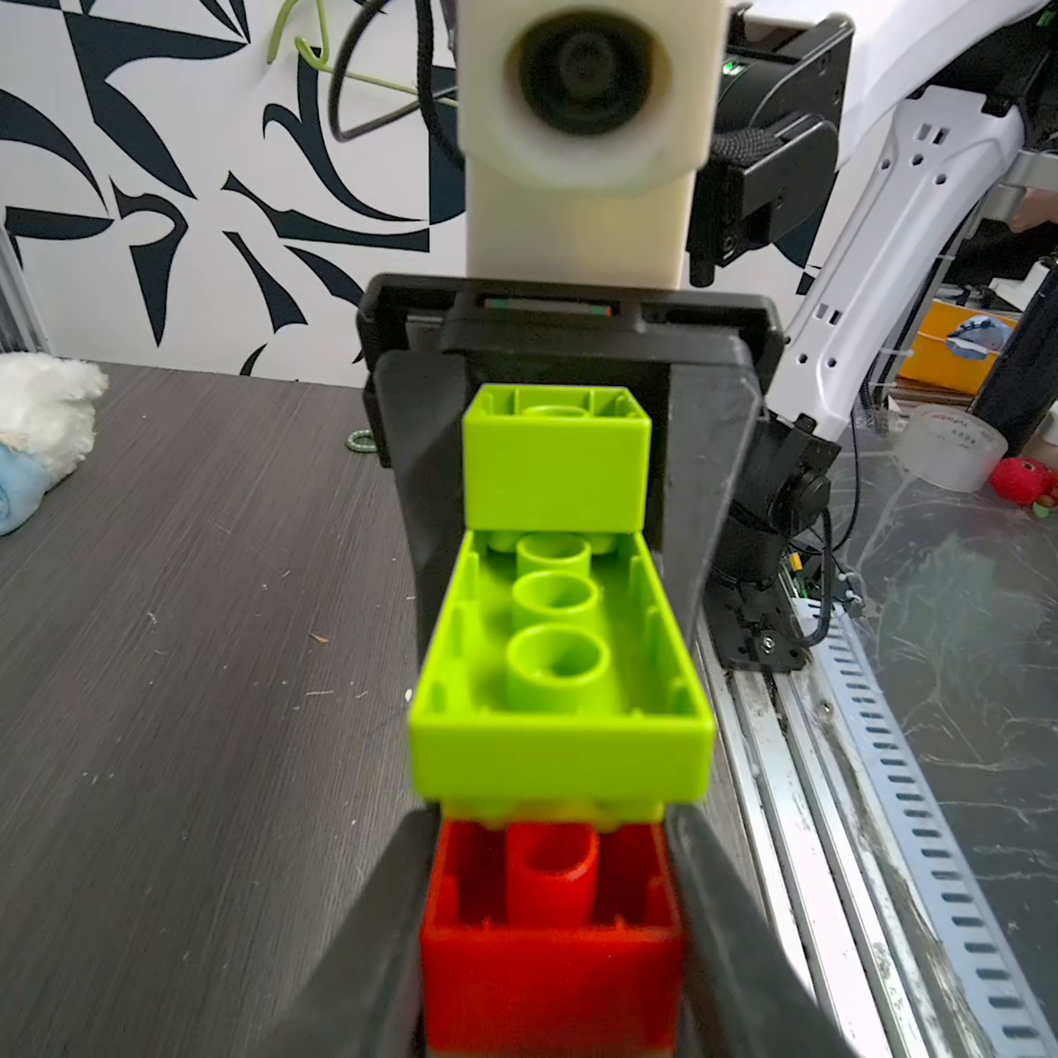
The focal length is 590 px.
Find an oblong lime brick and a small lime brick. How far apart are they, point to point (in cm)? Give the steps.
Oblong lime brick: pixel (557, 697), depth: about 6.8 cm
Small lime brick: pixel (555, 459), depth: about 9.0 cm
Difference in the image plane: about 2.7 cm
Depth difference = 9.0 - 6.8 = 2.2 cm
Straight-line distance = sqrt(difference in the image plane^2 + depth difference^2) = sqrt(2.7^2 + 2.2^2) = 3.5 cm
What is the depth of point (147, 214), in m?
0.645
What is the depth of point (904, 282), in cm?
36.3
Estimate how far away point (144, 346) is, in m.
0.727
